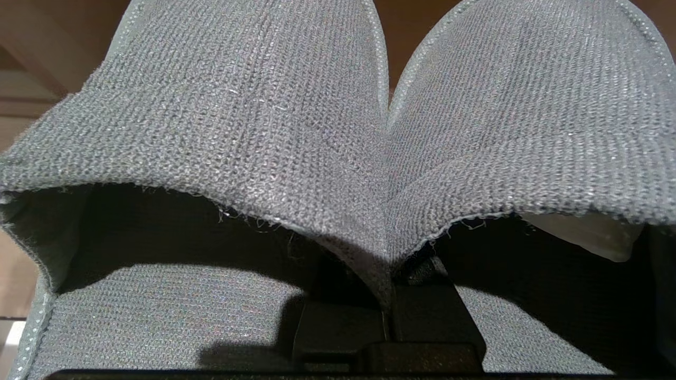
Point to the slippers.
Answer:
(338, 121)

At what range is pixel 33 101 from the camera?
28.99 inches

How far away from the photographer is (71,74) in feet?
2.23

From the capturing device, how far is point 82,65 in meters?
0.70

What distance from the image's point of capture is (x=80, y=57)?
0.70 metres
